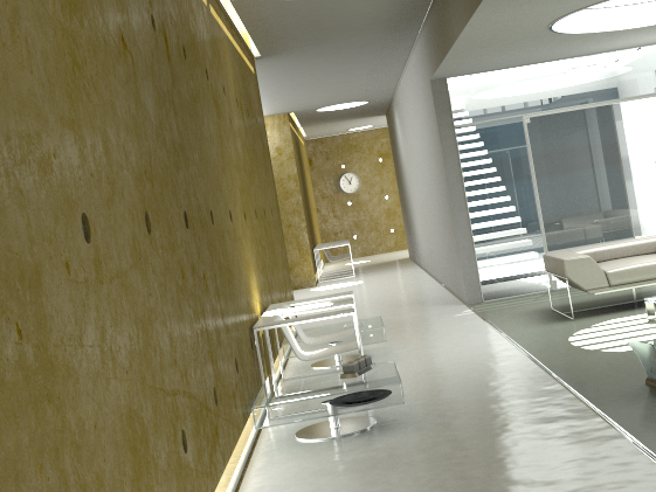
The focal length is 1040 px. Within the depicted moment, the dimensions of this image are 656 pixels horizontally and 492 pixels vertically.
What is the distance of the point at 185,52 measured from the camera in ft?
20.6

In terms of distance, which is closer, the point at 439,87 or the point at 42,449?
the point at 42,449

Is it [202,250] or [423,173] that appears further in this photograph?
[423,173]

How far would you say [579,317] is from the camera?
9.65m

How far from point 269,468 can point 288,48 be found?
6997 mm

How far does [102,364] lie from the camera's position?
3.19 m

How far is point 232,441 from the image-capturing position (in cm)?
560

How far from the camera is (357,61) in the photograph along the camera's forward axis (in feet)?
45.7

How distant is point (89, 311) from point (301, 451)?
327 cm

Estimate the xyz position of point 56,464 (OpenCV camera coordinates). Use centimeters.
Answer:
(-66, 53, 261)

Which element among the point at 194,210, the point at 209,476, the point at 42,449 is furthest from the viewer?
the point at 194,210

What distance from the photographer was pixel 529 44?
1036 cm

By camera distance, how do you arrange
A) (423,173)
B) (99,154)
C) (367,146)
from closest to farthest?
(99,154) → (423,173) → (367,146)

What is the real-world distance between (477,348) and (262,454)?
306cm

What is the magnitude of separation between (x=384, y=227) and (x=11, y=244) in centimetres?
2491

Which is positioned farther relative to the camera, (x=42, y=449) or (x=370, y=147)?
(x=370, y=147)

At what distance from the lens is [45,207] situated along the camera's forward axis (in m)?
2.85

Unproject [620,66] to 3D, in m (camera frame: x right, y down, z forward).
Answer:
(3.49, -2.15, 12.13)

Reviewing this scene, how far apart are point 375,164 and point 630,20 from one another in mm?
17119

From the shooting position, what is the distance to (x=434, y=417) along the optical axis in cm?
646

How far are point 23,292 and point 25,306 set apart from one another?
0.03 meters

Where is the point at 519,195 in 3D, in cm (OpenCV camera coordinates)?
(228, -60, 1221)

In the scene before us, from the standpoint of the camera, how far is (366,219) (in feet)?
89.7
